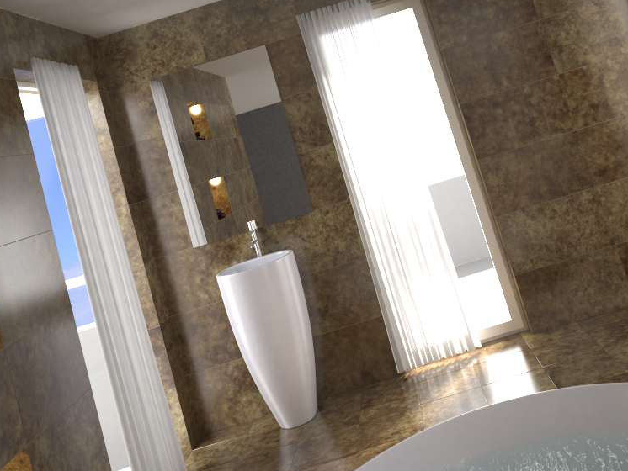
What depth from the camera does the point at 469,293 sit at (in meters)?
6.06

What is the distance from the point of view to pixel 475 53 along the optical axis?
14.3 feet

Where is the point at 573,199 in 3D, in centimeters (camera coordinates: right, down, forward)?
(157, -21, 443)

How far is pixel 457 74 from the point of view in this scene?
14.4 feet

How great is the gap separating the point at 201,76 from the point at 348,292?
160 centimetres

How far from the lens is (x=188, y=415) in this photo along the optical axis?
469 cm

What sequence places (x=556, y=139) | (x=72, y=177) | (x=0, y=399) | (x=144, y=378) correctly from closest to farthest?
(x=0, y=399)
(x=72, y=177)
(x=144, y=378)
(x=556, y=139)

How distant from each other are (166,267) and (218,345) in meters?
0.56

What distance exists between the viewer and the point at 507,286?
183 inches

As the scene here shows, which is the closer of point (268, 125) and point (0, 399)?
point (0, 399)

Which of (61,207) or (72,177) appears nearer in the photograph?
(72,177)

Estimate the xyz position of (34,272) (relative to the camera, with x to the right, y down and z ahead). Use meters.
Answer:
(-1.17, 0.14, 3.26)

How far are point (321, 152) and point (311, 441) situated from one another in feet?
5.13

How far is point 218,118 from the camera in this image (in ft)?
14.9

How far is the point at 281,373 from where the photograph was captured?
14.2ft

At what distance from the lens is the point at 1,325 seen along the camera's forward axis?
9.69ft

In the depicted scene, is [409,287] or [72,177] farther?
[409,287]

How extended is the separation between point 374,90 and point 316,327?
57.8 inches

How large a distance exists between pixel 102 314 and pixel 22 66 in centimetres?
124

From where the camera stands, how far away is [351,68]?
4423mm

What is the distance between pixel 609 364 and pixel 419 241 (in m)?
1.23

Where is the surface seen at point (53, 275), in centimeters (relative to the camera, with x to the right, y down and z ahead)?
(-114, 16, 342)

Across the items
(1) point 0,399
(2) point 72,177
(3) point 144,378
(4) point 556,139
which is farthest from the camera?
(4) point 556,139
